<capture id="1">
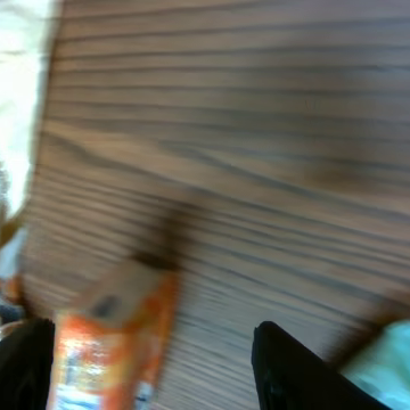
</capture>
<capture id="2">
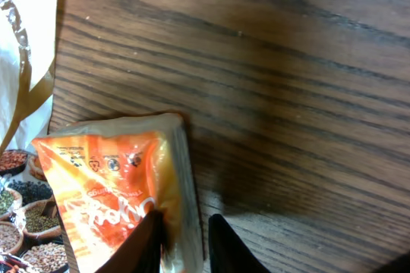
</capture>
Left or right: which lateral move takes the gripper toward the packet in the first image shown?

Left

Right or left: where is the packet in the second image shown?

Left

